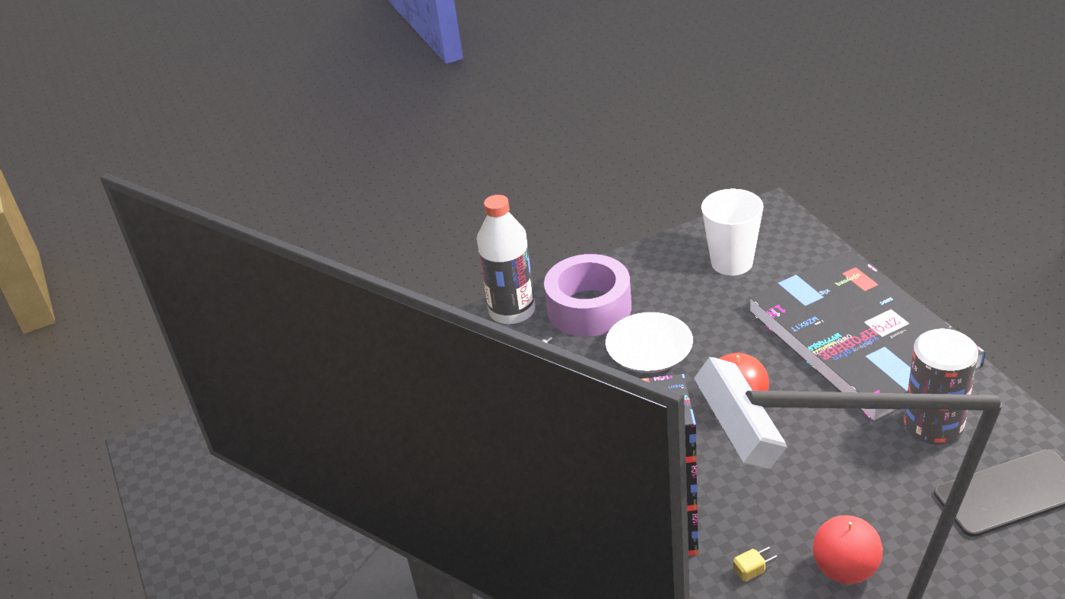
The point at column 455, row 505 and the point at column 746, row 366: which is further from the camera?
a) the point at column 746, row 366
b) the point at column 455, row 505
a
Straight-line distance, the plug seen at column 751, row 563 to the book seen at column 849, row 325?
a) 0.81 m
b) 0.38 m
b
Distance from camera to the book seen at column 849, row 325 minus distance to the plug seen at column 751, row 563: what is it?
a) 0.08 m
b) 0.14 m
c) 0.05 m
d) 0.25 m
d
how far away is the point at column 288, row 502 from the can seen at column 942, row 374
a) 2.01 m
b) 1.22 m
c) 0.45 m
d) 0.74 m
d
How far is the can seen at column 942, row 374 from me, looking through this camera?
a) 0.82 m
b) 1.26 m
b
